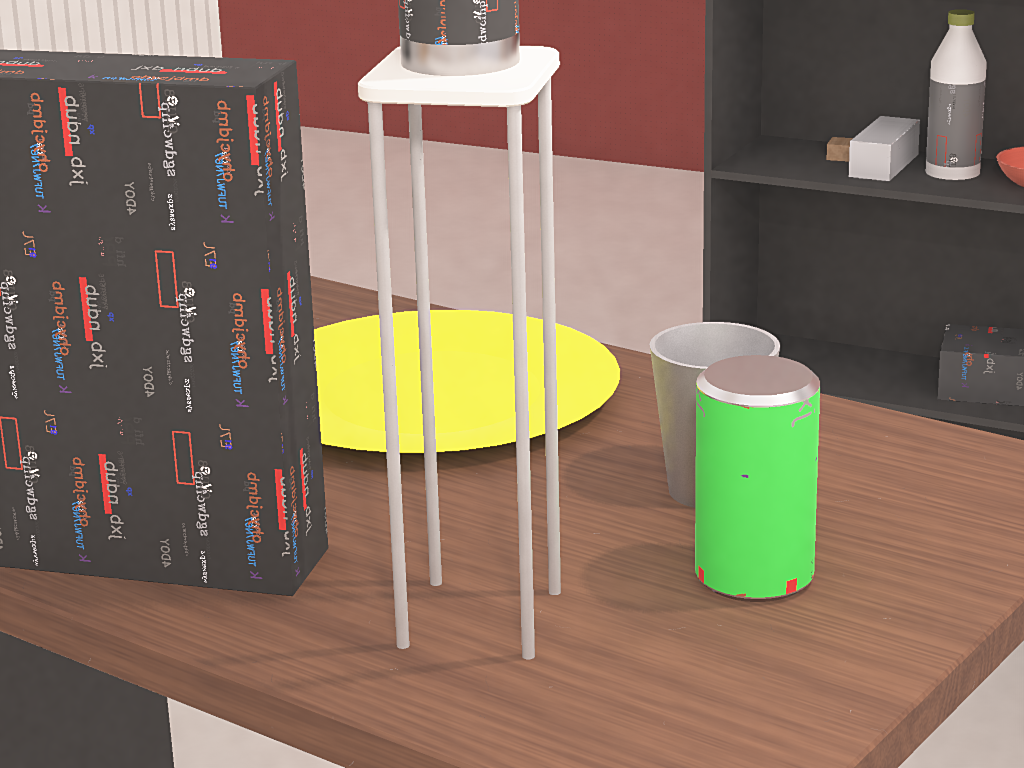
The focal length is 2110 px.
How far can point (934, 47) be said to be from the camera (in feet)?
8.408

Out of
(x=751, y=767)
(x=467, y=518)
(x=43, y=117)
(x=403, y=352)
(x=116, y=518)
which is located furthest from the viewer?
(x=403, y=352)

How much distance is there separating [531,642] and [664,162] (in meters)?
3.468

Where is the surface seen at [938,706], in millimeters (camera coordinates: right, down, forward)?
(217, 164, 1074)

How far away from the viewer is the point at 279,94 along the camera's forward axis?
1093 millimetres

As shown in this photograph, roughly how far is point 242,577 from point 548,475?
183 millimetres

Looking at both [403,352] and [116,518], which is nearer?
[116,518]

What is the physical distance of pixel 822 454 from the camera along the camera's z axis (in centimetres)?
132.8

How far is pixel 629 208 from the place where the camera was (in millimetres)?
4241

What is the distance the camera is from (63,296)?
113.4cm

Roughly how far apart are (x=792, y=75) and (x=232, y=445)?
165.3cm

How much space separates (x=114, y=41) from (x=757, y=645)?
4.844 feet

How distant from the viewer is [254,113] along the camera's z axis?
41.95 inches

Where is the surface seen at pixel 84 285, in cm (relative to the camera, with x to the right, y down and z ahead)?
(-22.9, -5.3, 112.8)

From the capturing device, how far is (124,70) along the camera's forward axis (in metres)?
1.101

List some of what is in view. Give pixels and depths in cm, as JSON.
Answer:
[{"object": "plate", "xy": [458, 380], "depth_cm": 144.8}]

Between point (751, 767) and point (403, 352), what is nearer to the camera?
point (751, 767)

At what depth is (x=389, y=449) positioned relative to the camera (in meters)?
1.069
